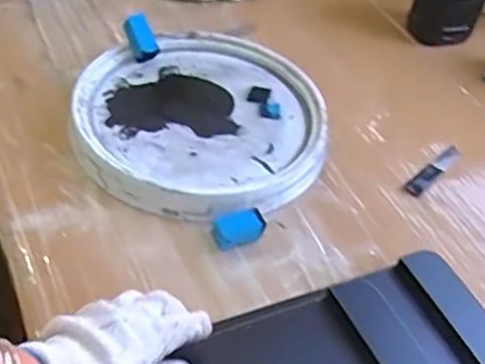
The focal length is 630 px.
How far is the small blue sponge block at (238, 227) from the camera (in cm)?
63.4
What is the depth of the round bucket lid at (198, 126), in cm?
74.5
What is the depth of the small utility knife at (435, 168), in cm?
73.4
